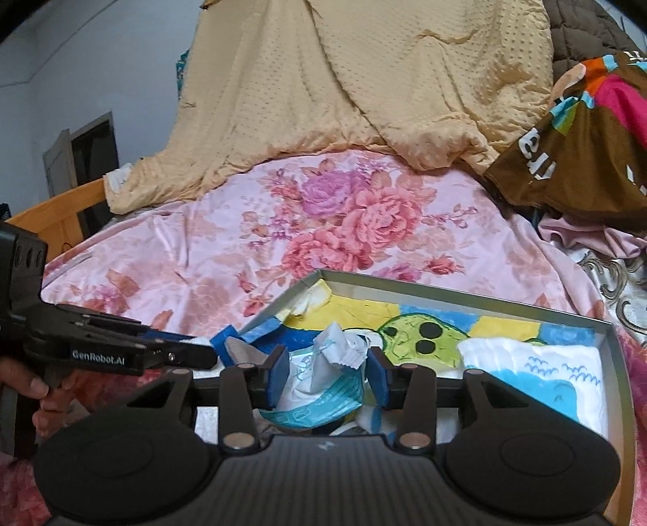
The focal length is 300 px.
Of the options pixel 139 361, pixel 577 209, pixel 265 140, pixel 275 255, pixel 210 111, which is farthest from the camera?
pixel 210 111

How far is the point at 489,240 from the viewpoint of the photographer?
403 millimetres

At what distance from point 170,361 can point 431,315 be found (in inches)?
9.78

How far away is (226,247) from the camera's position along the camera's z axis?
1.606 ft

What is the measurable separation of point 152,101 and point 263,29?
0.707 metres

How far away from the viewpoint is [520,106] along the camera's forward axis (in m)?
0.426

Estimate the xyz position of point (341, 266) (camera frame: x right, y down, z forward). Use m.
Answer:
(0.021, -0.022, 0.447)

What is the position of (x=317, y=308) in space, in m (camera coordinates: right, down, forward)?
(-0.012, 0.032, 0.345)

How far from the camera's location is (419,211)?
19.49 inches

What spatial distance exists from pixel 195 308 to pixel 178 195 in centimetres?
43.1

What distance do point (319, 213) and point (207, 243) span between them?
0.673ft

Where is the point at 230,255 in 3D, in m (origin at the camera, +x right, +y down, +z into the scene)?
(-0.151, -0.039, 0.448)

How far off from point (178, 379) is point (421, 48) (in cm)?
93.7

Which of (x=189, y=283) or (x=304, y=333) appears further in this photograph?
(x=189, y=283)

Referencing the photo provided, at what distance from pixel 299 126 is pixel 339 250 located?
0.339 metres

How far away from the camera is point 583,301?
0.806 feet

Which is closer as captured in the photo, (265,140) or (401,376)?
(401,376)

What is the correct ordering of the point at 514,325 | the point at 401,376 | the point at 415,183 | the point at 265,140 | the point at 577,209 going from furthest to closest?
the point at 265,140 → the point at 415,183 → the point at 577,209 → the point at 514,325 → the point at 401,376

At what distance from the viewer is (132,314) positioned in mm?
323

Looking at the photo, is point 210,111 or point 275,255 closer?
point 275,255

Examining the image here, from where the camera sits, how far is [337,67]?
0.654 meters

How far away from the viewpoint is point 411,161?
20.90 inches

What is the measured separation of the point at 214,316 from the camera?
0.351 meters
